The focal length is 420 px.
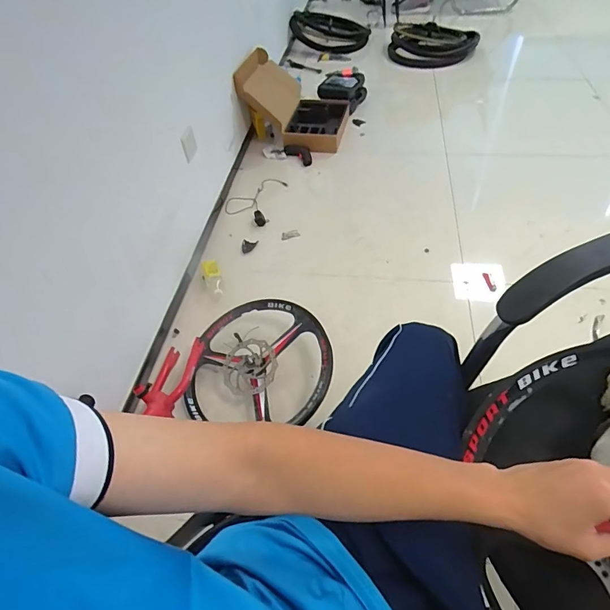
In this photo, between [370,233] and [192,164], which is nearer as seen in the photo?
[192,164]

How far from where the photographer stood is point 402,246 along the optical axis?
1.516 metres

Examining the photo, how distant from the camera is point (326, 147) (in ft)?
6.280

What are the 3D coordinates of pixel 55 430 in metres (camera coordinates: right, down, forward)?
(-0.145, 0.073, 0.242)

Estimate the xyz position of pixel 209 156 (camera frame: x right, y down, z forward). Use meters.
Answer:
(-0.350, -0.545, 1.523)

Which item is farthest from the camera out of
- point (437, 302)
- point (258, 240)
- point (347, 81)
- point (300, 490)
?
point (347, 81)

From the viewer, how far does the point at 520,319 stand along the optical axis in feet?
1.635

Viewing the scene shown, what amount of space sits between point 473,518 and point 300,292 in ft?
3.520

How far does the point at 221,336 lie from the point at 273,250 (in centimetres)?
45.7

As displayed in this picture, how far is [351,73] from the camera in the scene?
7.319 ft

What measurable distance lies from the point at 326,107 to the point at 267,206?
73.3 centimetres

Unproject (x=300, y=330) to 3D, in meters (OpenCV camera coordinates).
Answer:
(-0.013, 0.071, 1.142)

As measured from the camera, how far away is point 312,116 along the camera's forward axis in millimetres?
2050

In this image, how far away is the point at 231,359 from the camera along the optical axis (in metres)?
1.131

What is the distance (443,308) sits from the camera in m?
1.325

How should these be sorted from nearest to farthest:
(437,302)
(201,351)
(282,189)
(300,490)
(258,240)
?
(300,490) < (201,351) < (437,302) < (258,240) < (282,189)

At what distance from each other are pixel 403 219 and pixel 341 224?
241 millimetres

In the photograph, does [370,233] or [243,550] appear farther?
[370,233]

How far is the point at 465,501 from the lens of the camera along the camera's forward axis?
357 millimetres

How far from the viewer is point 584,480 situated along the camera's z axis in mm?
350

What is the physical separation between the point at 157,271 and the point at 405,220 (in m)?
0.980

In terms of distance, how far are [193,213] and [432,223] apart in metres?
0.884

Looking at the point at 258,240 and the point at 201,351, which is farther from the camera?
the point at 258,240
